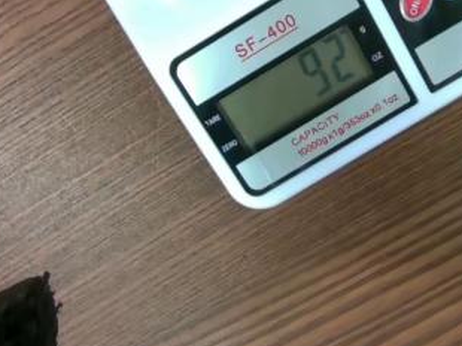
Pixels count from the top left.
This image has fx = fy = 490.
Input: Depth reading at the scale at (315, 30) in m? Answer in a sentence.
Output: The depth at the scale at (315, 30) is 0.161 m.
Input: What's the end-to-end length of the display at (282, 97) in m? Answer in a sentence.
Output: The longest visible dimension of the display at (282, 97) is 0.050 m.
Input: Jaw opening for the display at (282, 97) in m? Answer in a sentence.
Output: The width across the display at (282, 97) works out to 0.021 m.
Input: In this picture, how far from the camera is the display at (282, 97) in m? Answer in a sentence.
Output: By my estimate, the display at (282, 97) is 0.165 m from the camera.
